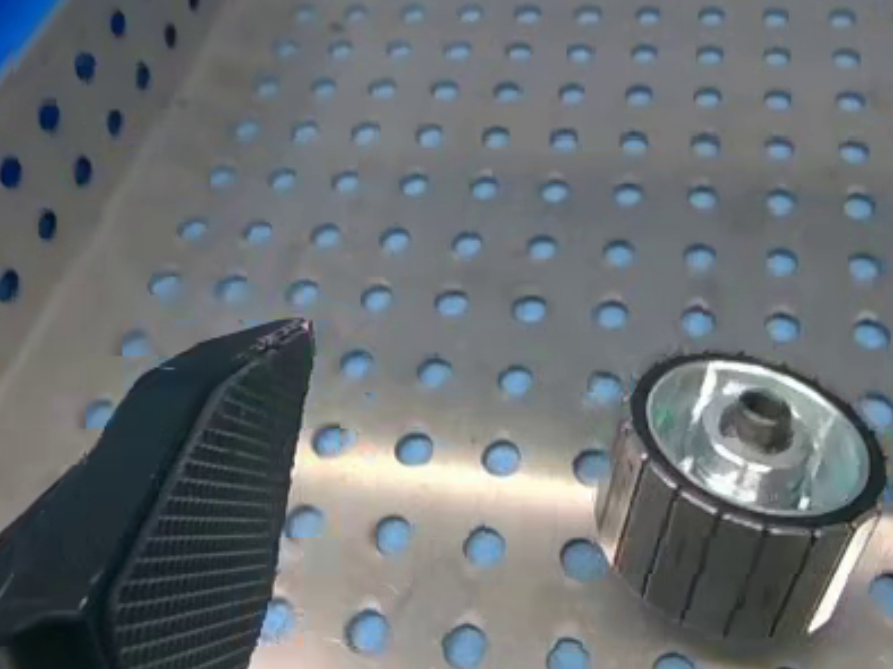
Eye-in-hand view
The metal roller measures 1.8 in across.
